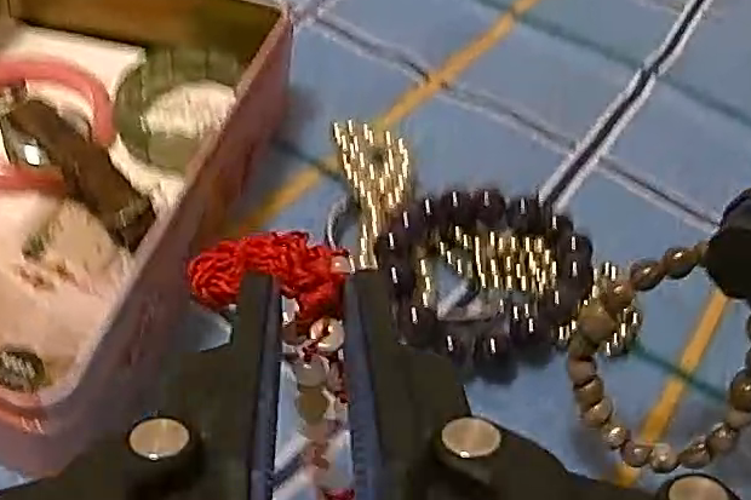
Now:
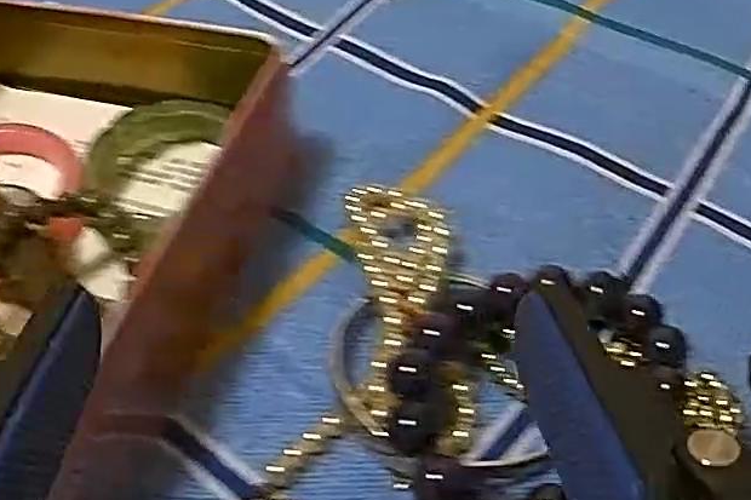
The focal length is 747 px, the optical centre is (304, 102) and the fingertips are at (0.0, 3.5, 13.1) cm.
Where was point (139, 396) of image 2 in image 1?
[181, 272]
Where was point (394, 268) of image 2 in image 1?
[370, 183]
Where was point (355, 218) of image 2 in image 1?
[340, 145]
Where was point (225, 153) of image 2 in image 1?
[243, 94]
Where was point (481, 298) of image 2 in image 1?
[437, 205]
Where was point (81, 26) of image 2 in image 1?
out of view
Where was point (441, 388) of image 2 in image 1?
[413, 265]
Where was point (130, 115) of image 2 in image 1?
[148, 59]
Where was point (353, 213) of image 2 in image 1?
[339, 141]
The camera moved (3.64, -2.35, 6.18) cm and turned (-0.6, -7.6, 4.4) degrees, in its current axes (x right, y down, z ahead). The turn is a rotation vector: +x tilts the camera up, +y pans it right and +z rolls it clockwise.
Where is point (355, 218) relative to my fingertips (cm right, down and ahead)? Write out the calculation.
In image 1: (340, 145)
Lens distortion: small
With the camera's turn undone = (340, 145) rotated by (0.6, 7.6, -4.4) degrees = (443, 131)
Disparity in x = 443 − 355 = 88 px
Pixels from centre = 443 − 304 = 139 px
Depth = (focal length × move right − pixels from centre × move ahead) / disparity = (747 × 3.64 − 139 × 6.18) / 88 = (2719.08 − 859.02) / 88 = 1860.06 / 88 = 21.1 cm
Right of the camera = (x − centre x) × depth / focal length = (355 − 304) × 21.1 / 747 = 1.4 cm
Down from the camera = (y − centre y) × depth / focal length = (218 − 102) × 21.1 / 747 = 3.3 cm
Offset = (right, down, depth) − fingertips = (1.4, 3.3, 21.1) − (0.0, 3.5, 13.1) = (1.4, -0.2, 8.0) cm
Between the fingers? no
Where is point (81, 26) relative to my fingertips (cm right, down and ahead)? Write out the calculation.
In image 1: out of view, so can't triangulate
Depth by eye ≈ 26.7 cm
Right of the camera ≈ -8.2 cm
Down from the camera ≈ -2.9 cm
Offset = (right, down, depth) − fingertips = (-8.2, -2.9, 26.7) − (0.0, 3.5, 13.1) = (-8.2, -6.4, 13.6) cm
Between the fingers? no
